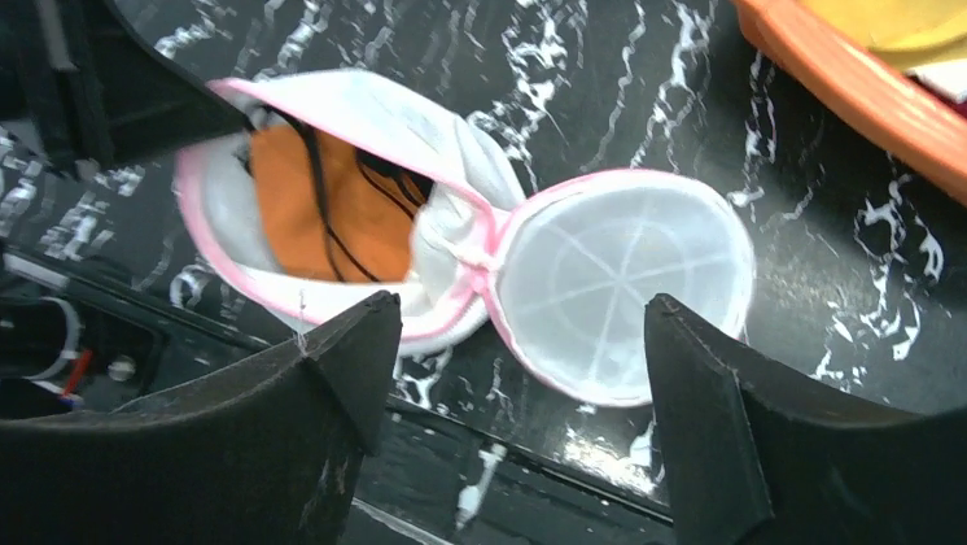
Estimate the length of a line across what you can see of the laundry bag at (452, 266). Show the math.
Actual size ≈ 13.8 cm
Opposite edges: (424, 353), (493, 142)
Size in pixels = √((493 - 424)² + (353 - 142)²) = 222 px
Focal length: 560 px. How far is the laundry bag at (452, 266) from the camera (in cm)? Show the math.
Distance from the camera = focal length × actual size / size in pixels = 560 × 13.8 / 222 = 34.8 cm
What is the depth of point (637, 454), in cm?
35.2
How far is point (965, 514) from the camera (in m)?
0.042
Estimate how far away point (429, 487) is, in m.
0.377
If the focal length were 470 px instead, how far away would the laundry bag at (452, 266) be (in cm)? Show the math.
Distance from the camera = focal length × actual size / size in pixels = 470 × 13.8 / 222 = 29.2 cm
